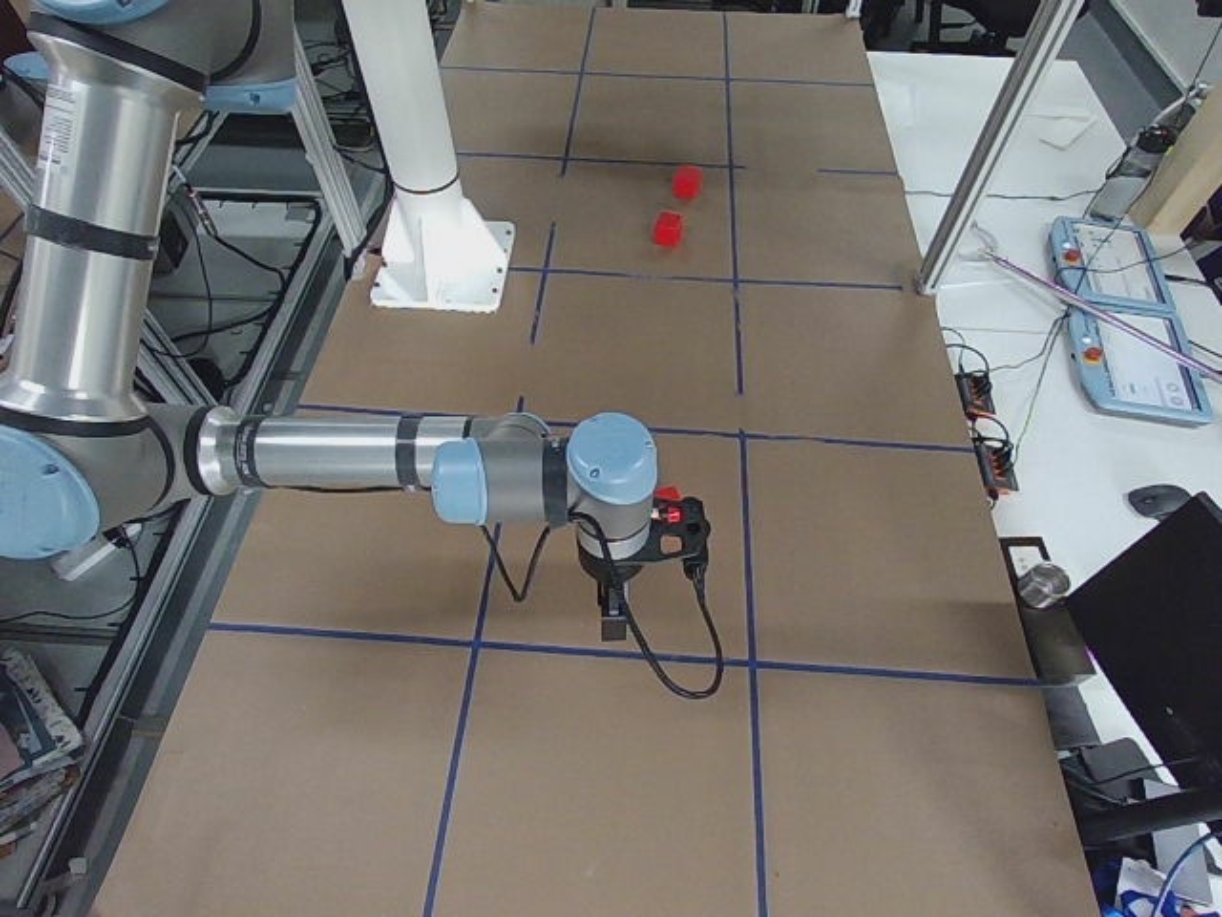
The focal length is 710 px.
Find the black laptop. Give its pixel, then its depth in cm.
(1152, 618), 85.8 cm
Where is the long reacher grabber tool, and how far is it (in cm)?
(1032, 276), 162.0 cm
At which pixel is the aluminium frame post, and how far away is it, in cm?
(1045, 33), 102.3 cm
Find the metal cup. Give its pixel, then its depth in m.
(1041, 585), 1.086 m
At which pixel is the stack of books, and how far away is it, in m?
(52, 751), 1.544 m
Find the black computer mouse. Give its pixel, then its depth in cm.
(1158, 501), 125.9 cm
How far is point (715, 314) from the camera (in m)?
1.408
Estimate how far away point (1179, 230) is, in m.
1.719
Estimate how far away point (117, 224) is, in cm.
55.7
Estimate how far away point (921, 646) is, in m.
1.024
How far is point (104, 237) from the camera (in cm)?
55.3
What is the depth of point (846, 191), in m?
1.642
